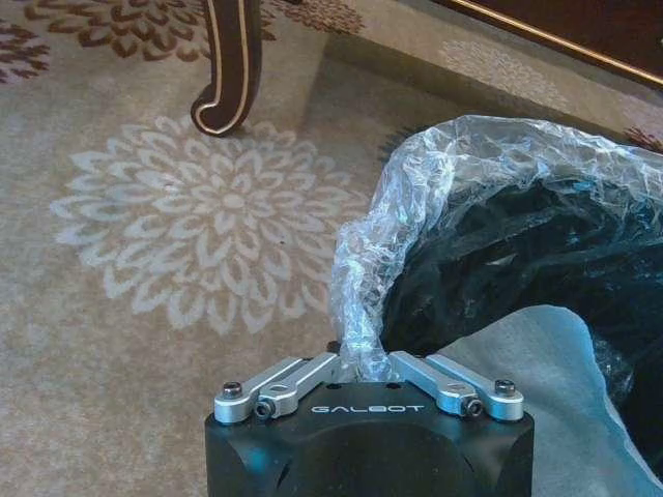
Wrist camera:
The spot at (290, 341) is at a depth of 51.2 cm.
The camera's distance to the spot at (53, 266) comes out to 48.0 cm.
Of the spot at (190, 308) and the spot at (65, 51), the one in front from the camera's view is the spot at (190, 308).
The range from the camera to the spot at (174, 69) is 80.3 cm.
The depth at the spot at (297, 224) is 64.0 cm.
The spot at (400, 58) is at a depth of 116.4 cm.
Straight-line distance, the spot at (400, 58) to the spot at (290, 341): 96.6 cm.
